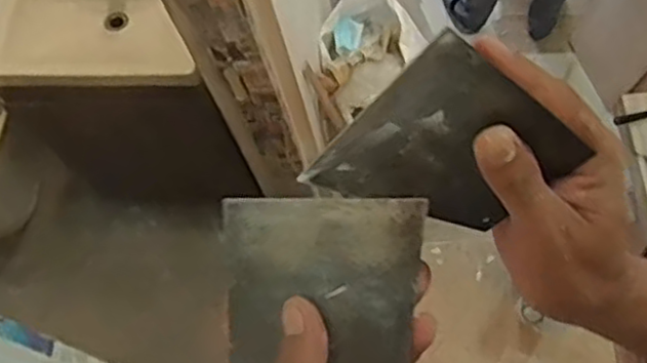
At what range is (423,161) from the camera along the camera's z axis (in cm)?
31.5

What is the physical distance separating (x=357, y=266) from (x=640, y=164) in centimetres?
167.3

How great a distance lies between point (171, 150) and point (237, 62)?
1010mm

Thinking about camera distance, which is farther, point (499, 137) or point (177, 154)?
point (177, 154)

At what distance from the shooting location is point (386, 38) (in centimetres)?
186.7

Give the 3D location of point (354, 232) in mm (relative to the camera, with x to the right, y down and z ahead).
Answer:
(16, 24, 337)

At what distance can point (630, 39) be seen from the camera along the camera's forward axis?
2286 mm

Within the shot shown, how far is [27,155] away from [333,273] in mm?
2215

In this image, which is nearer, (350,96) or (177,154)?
(350,96)

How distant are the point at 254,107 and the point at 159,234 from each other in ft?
3.38

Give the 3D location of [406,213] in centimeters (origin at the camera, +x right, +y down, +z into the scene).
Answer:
(4.0, 1.5, 33.2)

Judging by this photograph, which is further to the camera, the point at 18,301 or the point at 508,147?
the point at 18,301

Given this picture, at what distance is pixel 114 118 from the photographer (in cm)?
233.8

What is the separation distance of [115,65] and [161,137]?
1.349 feet

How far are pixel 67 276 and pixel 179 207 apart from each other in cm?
41.4

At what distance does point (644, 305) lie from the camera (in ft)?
1.12

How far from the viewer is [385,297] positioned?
1.085ft

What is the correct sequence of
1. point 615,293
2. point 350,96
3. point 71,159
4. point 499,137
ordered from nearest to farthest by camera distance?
point 499,137
point 615,293
point 350,96
point 71,159

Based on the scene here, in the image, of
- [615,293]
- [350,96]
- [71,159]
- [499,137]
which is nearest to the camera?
[499,137]

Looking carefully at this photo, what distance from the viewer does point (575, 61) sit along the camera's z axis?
2.50 metres

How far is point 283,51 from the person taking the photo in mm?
1478

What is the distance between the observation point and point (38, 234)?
97.04 inches

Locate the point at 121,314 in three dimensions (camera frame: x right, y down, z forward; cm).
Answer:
(-66.6, 44.7, 257.9)
